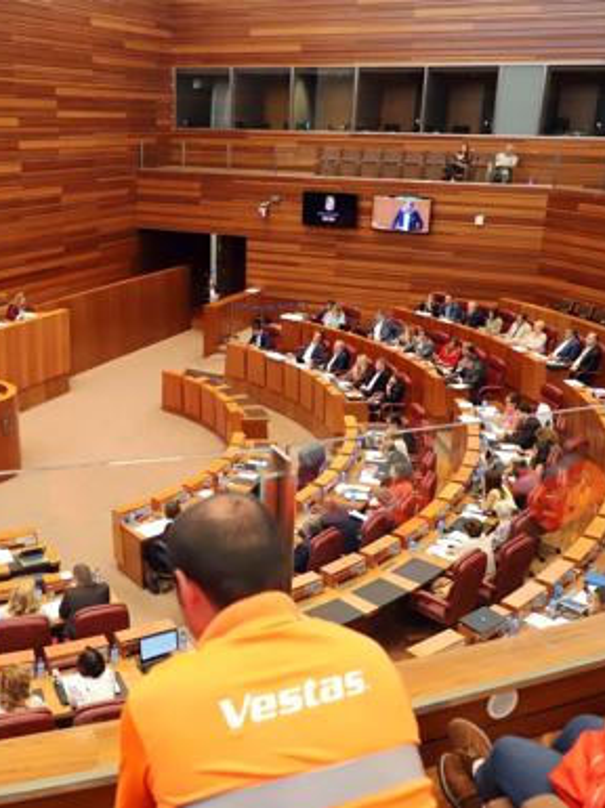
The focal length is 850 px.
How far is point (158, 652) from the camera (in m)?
5.410
